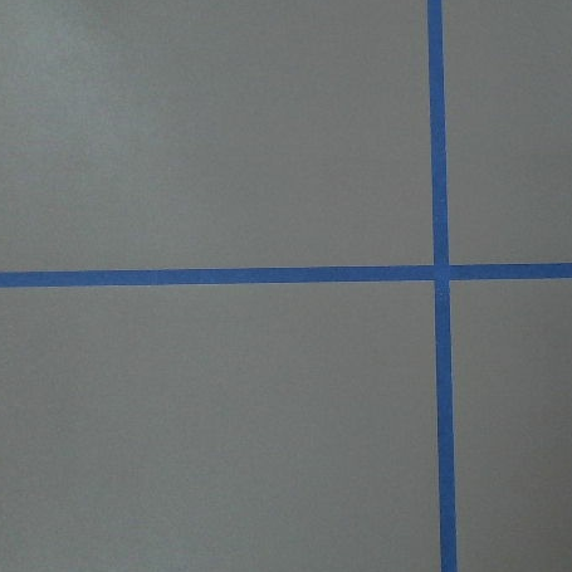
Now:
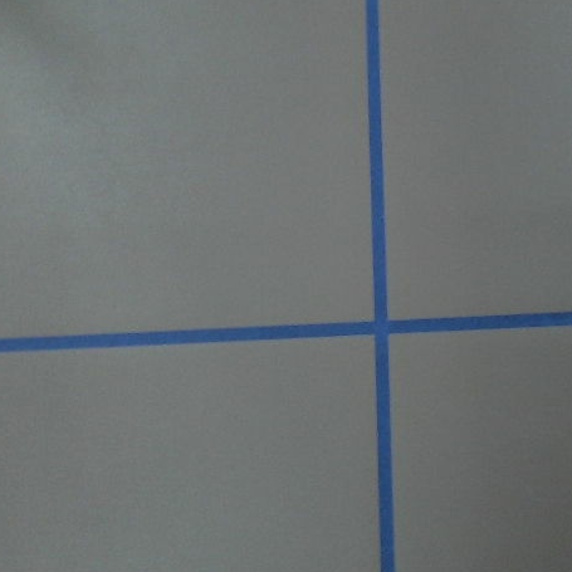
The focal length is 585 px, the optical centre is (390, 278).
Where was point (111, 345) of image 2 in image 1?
[137, 285]
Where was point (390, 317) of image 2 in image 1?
[451, 262]
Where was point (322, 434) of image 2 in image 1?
[374, 389]
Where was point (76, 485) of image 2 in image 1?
[96, 440]
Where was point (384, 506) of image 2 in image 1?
[442, 469]
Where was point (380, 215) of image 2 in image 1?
[442, 148]
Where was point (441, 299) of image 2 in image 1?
[509, 244]
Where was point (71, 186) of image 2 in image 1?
[92, 107]
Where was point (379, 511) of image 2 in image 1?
[436, 474]
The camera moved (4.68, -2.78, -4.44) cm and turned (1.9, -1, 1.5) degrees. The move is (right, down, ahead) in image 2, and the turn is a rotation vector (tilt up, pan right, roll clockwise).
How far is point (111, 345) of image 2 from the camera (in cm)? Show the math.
Same point in image 1: (137, 285)
Lens distortion: small
Corrected for the turn = (137, 285) rotated by (-1.9, 1, -1.5) degrees = (149, 311)
Disparity in x = 149 - 111 = 38 px
Pixels from centre = 149 - 390 = -241 px
Depth = (focal length · move right - pixels from centre · move ahead) / disparity = (585 · 4.68 - (-241) · (-4.44)) / 38 = (2737.8 - 1070.04) / 38 = 1667.76 / 38 = 43.9 cm
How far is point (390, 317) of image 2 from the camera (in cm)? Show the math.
Same point in image 1: (451, 262)
Lens distortion: small
Corrected for the turn = (451, 262) rotated by (-1.9, 1, -1.5) degrees = (461, 280)
Disparity in x = 461 - 390 = 71 px
Pixels from centre = 461 - 390 = 71 px
Depth = (focal length · move right - pixels from centre · move ahead) / disparity = (585 · 4.68 - 71 · (-4.44)) / 71 = (2737.8 - (-315.24)) / 71 = 3053.04 / 71 = 43.0 cm
